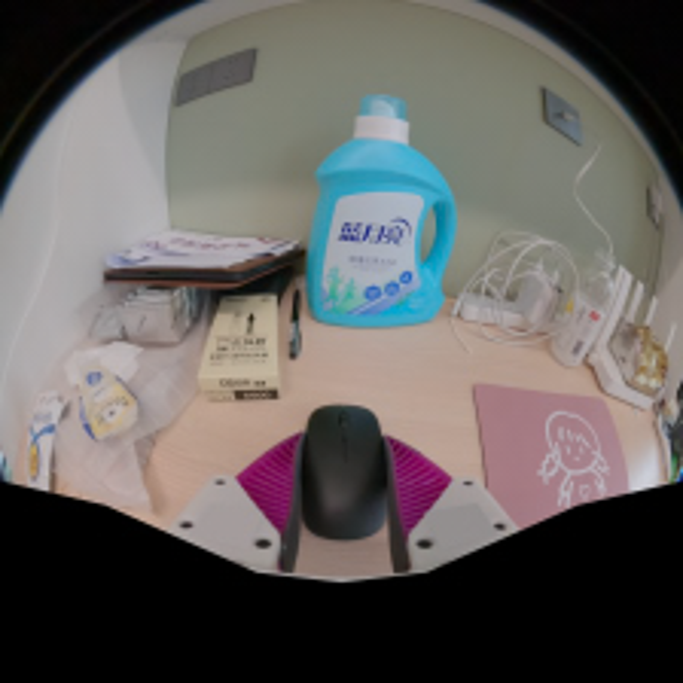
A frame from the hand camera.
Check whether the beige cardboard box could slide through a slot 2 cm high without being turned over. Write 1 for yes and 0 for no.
0
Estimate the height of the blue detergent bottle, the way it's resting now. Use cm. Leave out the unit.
24.7
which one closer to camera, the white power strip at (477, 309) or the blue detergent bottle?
blue detergent bottle
